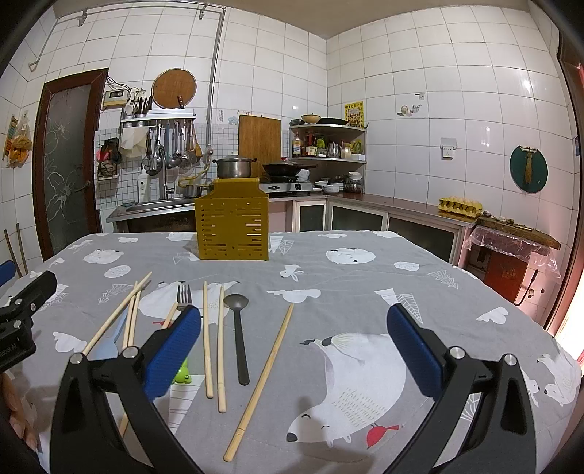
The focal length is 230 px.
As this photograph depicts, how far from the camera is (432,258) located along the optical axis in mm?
473

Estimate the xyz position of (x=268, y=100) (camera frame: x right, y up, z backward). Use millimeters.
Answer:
(-232, 1306, -1822)

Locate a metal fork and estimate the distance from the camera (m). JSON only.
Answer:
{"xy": [184, 294], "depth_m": 0.314}

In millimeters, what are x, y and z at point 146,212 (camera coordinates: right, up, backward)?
(-759, 141, -990)

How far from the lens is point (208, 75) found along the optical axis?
4.658 ft

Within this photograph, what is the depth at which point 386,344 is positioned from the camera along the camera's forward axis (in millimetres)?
223

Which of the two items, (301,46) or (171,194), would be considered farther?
(301,46)

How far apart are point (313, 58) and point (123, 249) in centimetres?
266.2

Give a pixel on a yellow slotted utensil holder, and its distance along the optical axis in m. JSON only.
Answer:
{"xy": [232, 225], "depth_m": 0.443}

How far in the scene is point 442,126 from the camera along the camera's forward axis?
52.71 inches

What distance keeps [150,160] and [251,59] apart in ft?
4.308

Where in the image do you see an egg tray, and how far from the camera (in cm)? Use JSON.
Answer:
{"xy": [460, 206], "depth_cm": 116.7}

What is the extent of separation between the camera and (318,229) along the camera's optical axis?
5.850ft

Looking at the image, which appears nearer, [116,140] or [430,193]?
[116,140]

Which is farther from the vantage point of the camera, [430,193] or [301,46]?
[301,46]

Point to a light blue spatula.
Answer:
(106,346)

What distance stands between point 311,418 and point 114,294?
348 mm

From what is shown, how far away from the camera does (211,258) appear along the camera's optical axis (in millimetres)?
459

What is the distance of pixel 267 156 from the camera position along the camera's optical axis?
6.400 ft

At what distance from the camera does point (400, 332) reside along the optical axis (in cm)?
8.8

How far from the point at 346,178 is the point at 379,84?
1043 mm

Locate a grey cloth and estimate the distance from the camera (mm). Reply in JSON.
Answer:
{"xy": [365, 292], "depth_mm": 339}

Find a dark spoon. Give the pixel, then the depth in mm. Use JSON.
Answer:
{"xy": [239, 335], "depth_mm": 237}
